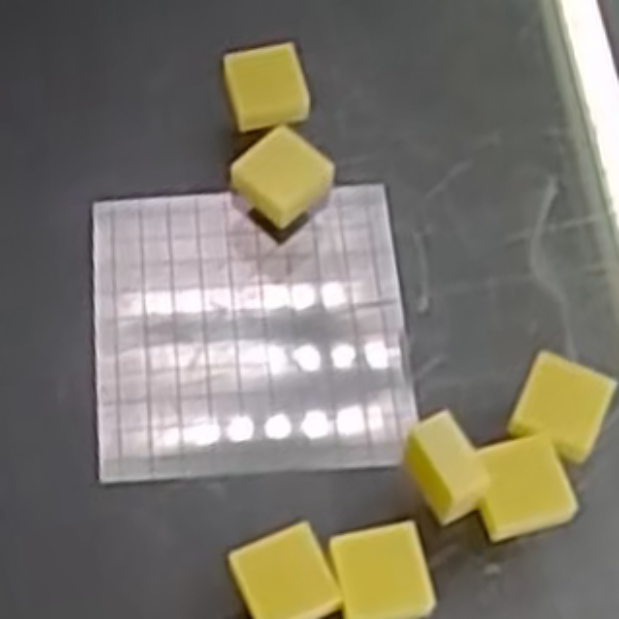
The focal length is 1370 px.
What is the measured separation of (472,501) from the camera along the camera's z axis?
16.6 cm

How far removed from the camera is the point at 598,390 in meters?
0.174

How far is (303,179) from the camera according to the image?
18.7 centimetres

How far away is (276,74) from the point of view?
0.635ft

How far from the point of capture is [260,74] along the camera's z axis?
19.3cm

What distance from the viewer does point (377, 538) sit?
16.4cm

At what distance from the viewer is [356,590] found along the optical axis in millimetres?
163
